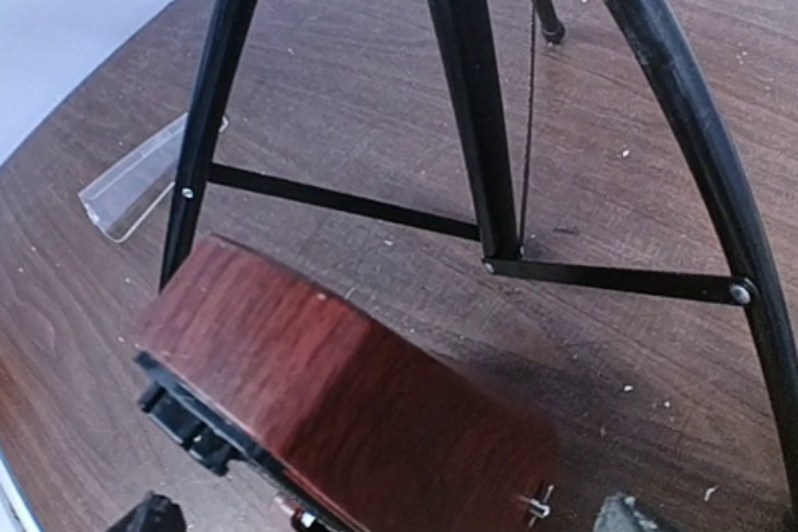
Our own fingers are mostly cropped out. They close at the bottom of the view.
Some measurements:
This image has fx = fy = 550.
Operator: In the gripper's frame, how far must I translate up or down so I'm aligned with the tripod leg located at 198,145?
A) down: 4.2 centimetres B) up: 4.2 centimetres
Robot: B
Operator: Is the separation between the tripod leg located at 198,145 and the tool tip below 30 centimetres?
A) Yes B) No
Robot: A
